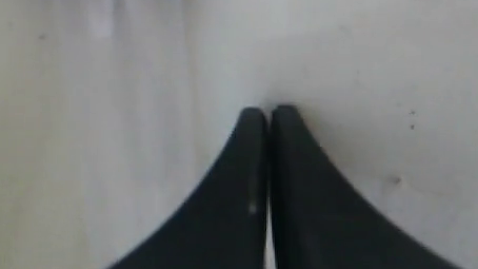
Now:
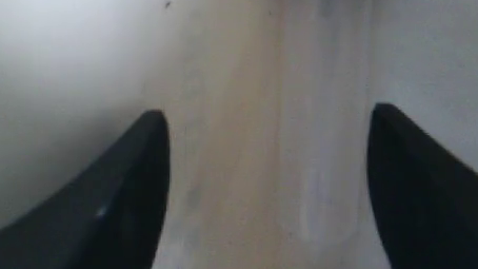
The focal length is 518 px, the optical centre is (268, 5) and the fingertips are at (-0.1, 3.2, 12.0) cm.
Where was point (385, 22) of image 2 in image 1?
[206, 24]
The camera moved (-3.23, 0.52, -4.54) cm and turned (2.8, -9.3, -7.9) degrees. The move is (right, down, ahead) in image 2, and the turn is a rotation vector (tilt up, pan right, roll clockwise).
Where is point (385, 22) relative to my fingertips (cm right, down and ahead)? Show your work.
Match in image 1: (206, 24)
Lens distortion: small
Corrected for the turn = (206, 24) rotated by (-2.8, 9.3, 7.9) degrees = (286, 46)
Disparity in x = 286 - 385 = -99 px
Pixels from centre = 286 - 268 = 18 px
Depth = (focal length * move right - pixels from centre * move ahead) / disparity = (518 * (-3.23) - 18 * (-4.54)) / (-99) = (-1673.14 - (-81.72)) / (-99) = -1591.42 / (-99) = 16.1 cm
Right of the camera = (x - centre x) * depth / focal length = (385 - 268) * 16.1 / 518 = 3.6 cm
Down from the camera = (y - centre y) * depth / focal length = (22 - 5) * 16.1 / 518 = 0.5 cm
From the fingertips = (right, down, depth) - fingertips = (3.6, 0.5, 16.1) - (-0.1, 3.2, 12.0) = (3.7, -2.7, 4.1) cm
Between the fingers? no
